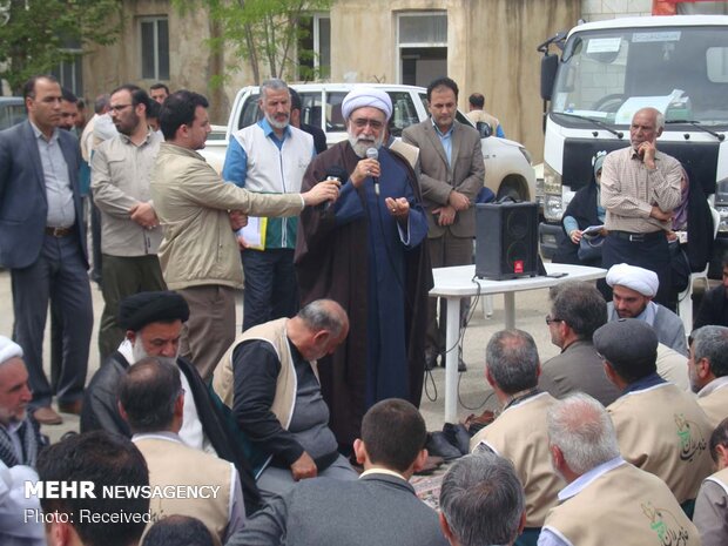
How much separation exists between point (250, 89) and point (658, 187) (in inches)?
252

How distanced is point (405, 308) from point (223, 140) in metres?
6.53

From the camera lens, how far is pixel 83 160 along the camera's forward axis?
32.1 feet

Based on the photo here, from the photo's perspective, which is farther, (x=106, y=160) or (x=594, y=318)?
(x=106, y=160)

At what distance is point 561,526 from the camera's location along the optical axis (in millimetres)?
3627

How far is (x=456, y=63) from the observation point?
70.4 feet

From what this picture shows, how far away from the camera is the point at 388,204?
21.2ft

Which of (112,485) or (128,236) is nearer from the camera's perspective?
(112,485)

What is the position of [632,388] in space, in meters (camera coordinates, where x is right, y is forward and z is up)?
(1.08, 4.88, -0.46)

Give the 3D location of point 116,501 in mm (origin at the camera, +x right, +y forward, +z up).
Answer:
(-600, 2959, -556)

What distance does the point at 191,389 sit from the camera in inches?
192

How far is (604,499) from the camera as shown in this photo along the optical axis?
3689 mm

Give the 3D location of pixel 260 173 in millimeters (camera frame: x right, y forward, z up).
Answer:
(-643, 7535, 617)

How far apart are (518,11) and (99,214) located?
14269 mm

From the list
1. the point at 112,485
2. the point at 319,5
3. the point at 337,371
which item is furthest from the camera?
the point at 319,5

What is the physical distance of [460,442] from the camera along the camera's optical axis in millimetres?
6844

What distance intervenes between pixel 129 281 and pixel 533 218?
8.23ft

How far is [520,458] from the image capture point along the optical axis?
4.49 metres

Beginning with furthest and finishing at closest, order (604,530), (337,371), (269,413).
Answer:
(337,371) → (269,413) → (604,530)

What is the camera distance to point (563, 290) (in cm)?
589

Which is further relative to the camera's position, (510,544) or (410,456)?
(410,456)

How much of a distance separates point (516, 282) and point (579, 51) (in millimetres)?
4323

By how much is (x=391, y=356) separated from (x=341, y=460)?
3.72 ft
